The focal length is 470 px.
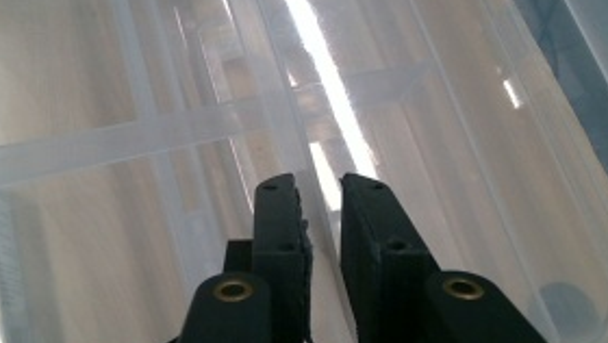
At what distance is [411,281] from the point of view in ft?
0.255

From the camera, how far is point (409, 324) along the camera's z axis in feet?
0.258

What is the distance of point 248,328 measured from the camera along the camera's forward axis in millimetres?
62

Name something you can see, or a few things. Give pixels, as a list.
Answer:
- lid (90, 81)

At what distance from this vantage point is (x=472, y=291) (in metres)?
0.072
